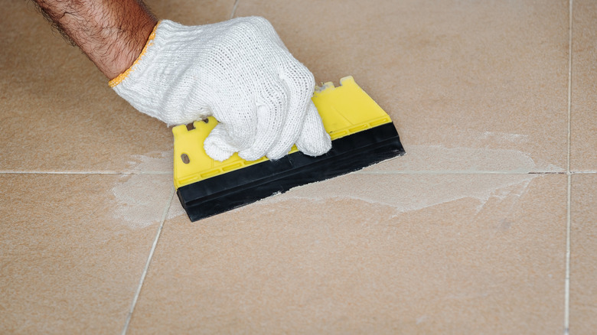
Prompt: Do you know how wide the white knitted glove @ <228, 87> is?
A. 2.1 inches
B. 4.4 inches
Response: B.

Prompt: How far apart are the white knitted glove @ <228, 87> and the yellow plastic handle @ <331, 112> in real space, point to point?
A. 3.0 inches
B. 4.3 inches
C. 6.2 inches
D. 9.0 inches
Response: B.

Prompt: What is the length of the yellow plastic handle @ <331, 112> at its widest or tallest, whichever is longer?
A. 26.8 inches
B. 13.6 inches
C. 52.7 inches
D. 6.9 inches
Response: D.

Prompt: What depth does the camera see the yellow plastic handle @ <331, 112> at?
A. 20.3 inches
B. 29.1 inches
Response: B.

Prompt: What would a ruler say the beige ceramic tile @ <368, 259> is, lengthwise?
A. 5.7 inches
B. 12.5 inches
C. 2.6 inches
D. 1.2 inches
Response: B.

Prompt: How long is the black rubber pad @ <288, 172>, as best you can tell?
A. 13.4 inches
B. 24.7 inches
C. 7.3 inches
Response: C.

